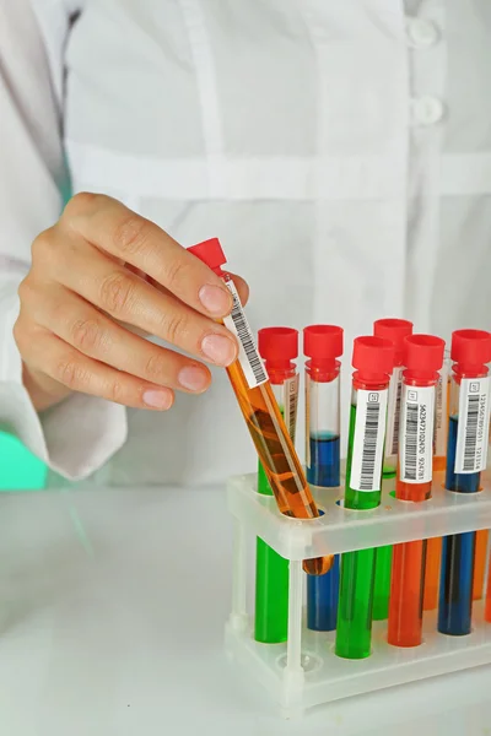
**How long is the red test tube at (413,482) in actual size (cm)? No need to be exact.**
close to 10 centimeters

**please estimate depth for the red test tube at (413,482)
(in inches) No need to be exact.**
18 inches, roughly.

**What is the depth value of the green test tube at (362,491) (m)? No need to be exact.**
Roughly 0.46 meters.

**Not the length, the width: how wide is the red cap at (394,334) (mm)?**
About 15 millimeters across.

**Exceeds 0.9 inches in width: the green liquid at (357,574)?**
no

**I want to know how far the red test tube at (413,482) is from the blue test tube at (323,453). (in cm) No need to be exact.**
Roughly 3 centimeters in a straight line.

